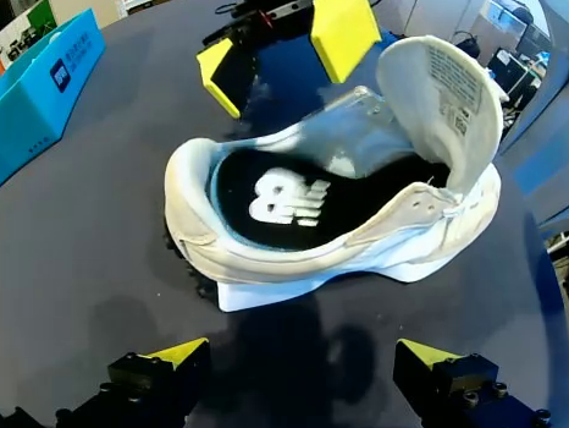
How far apart are the shoe seen at 337,209 and the spot at 163,258 in real space, point to point? Use a full sentence. Answer: The 3D distance between the shoe seen at 337,209 and the spot at 163,258 comes to 15.1 cm.
How far apart are the spot at 452,261 and the spot at 501,257 in real space, point to point? Use a full sentence. Answer: The 3D distance between the spot at 452,261 and the spot at 501,257 comes to 8.0 cm.
How far apart are the spot at 414,70 and the spot at 359,66 in real space, point to point? Use a full sentence. Answer: The 3D distance between the spot at 414,70 and the spot at 359,66 comes to 29.9 cm.
How far apart are the spot at 235,219 and the spot at 460,118 in real space, point to point? Use a full sentence. Answer: The 3D distance between the spot at 235,219 and the spot at 460,118 comes to 12.3 cm.
Is the spot at 235,219 set back farther from the camera than the shoe seen at 337,209? (yes/no) Answer: no
How far does the spot at 460,118 lie from the point of view of this shot? Use a full sentence. Answer: Judging by eye, the spot at 460,118 is 9.6 cm from the camera.
How far does the spot at 452,261 lie from the point of view of this shot? Use a full sentence. Answer: Measured from the camera, the spot at 452,261 is 20.8 cm away.
Estimate the camera's range to the spot at 163,258. Use a full sentence. Answer: The range from the camera to the spot at 163,258 is 20.4 cm.
